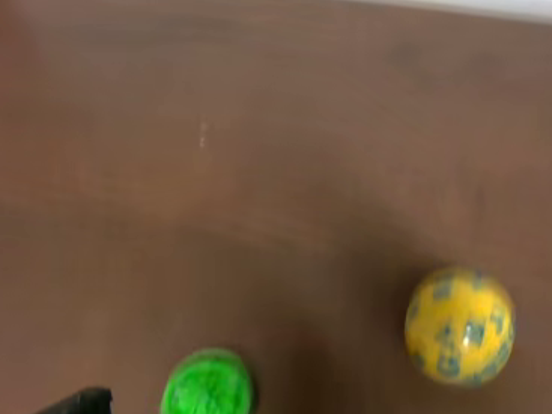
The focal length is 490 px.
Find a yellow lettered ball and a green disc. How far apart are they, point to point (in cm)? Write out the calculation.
Yellow lettered ball: pixel (459, 328), depth ~ 27.2 cm
Green disc: pixel (208, 393), depth ~ 28.4 cm
Gap in the image plane ~ 14.9 cm
Depth gap = 28.4 - 27.2 = 1.2 cm
Total distance = sqrt(gap in the image plane**2 + depth gap**2) = sqrt(14.9**2 + 1.2**2) = 14.9 cm
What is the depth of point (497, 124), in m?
0.446
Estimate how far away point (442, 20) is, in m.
0.530
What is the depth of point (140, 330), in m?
0.331
